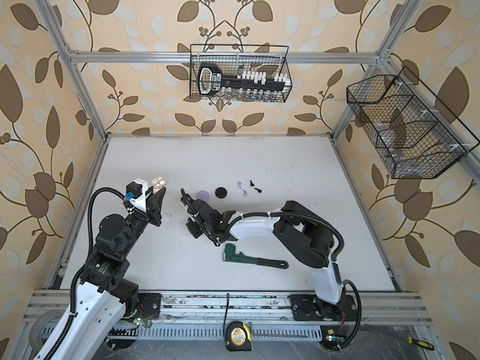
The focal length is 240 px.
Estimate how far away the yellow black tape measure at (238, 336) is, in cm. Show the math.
Real span ~ 7.3 cm
Endpoints: (225, 336), (252, 336)
Span in pixels = 252 - 225 = 27 px
Distance = focal length * real span / span in pixels = 240 * 7.3 / 27 = 64.9 cm
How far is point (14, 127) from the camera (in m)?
0.698
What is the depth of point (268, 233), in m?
0.542
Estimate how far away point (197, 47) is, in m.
0.912
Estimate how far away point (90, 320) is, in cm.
50.0
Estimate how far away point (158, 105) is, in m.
1.127
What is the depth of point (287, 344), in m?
0.692
